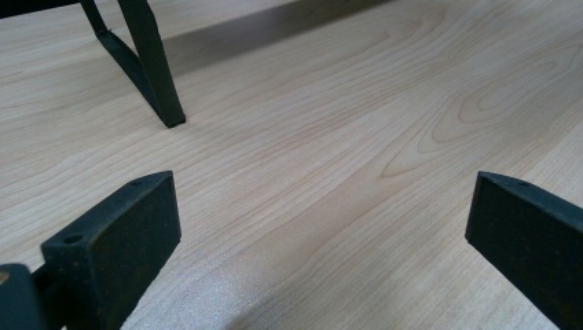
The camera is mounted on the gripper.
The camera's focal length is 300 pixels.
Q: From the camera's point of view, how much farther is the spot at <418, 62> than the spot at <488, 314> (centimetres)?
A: 13.2 cm
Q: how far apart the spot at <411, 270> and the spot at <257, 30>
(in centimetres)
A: 26.0 cm
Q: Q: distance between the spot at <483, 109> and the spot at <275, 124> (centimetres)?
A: 14.5 cm
